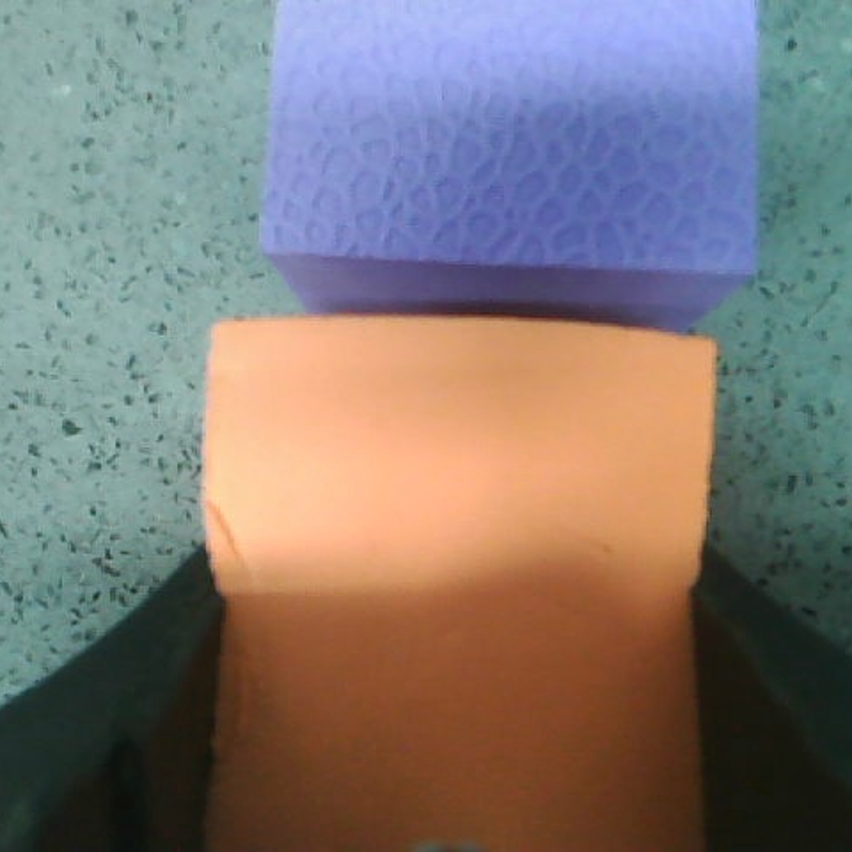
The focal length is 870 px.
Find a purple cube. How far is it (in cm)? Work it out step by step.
Position in the image: (540, 158)
Endpoints: (268, 165), (755, 165)
Apparent span = 755 - 268 = 487 px
Real span: about 6.0 cm
Depth = focal length * real span / apparent span = 870 * 6.0 / 487 = 10.7 cm
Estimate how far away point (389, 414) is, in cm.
9.8
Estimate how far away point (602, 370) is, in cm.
9.9
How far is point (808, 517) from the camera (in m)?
0.157
